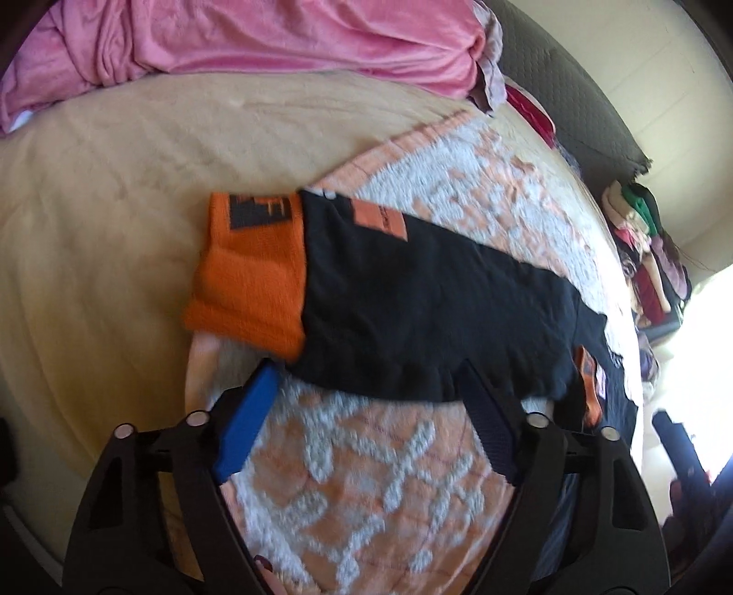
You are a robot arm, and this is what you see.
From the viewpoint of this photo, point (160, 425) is 3.2 in away.
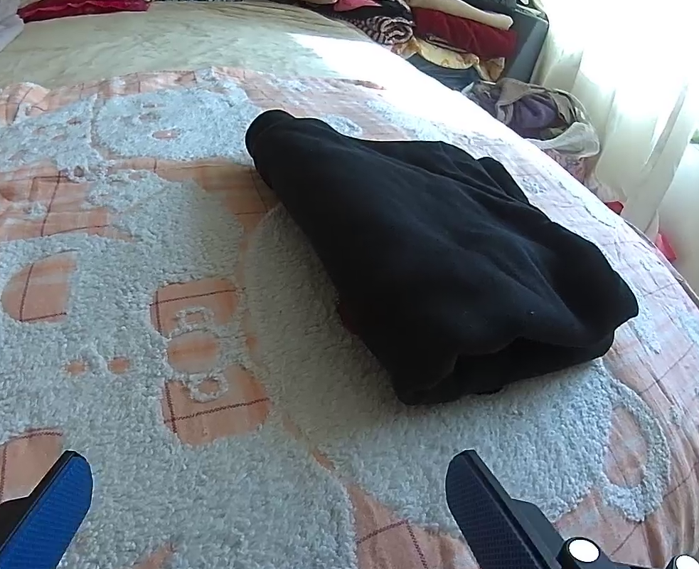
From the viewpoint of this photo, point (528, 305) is 8.0 in away.
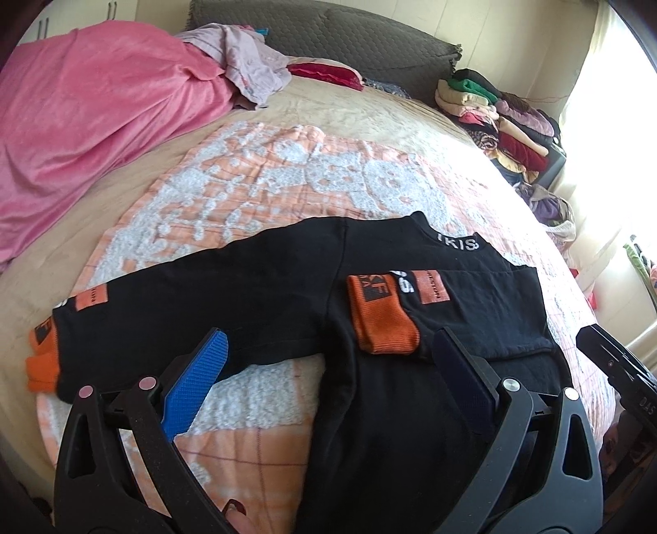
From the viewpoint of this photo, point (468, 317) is 10.3 in away.
